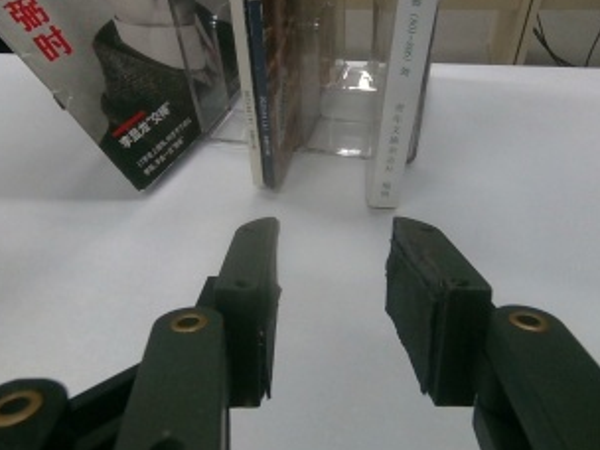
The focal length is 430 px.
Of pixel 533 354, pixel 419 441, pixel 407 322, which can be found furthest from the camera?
pixel 419 441

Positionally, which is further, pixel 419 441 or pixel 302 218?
pixel 302 218

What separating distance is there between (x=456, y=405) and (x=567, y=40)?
2.225 meters

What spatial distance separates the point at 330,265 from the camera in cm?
23.8

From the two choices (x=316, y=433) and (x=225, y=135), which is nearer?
(x=316, y=433)

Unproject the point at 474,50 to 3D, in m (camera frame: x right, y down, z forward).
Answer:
(0.801, -0.802, 1.964)

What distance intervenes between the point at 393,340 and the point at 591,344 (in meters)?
0.087

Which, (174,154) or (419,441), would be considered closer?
(419,441)

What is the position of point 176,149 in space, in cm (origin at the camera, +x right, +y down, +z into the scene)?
(-9.1, -5.6, 31.6)

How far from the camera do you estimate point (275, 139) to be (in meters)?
0.261

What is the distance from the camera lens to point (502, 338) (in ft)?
0.215

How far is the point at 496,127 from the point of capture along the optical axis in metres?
0.321

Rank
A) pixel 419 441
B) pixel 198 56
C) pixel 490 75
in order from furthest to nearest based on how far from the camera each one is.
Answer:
1. pixel 490 75
2. pixel 198 56
3. pixel 419 441

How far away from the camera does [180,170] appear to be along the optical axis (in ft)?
1.029

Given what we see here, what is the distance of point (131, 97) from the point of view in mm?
288

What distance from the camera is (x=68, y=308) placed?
0.232 meters

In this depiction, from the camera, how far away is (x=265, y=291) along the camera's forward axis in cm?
7.5

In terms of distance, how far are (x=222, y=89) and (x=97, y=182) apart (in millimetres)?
119

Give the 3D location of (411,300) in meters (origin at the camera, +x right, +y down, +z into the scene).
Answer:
(0.022, 0.015, 0.085)

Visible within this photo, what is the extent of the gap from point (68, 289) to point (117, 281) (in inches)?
1.12

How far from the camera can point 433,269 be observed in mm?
78

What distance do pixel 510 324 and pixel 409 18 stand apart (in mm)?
158

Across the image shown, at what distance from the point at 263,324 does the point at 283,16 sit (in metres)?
0.208
